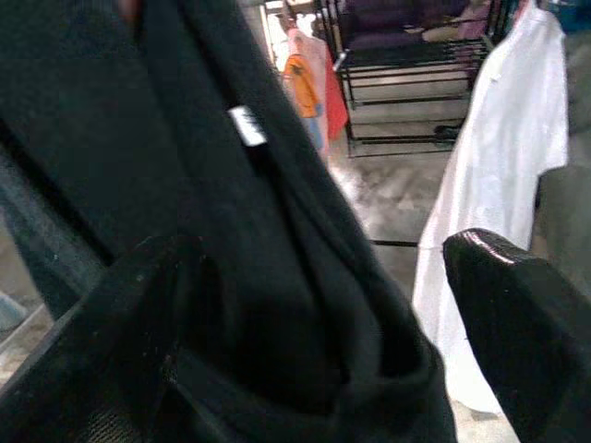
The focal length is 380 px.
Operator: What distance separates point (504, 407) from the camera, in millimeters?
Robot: 76 mm
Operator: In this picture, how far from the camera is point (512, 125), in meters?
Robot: 0.572 m
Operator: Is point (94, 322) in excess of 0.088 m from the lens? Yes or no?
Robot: no
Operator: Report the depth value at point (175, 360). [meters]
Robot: 0.083 m
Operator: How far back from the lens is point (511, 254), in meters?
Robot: 0.079 m
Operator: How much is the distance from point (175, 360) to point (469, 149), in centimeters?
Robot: 50.9 cm
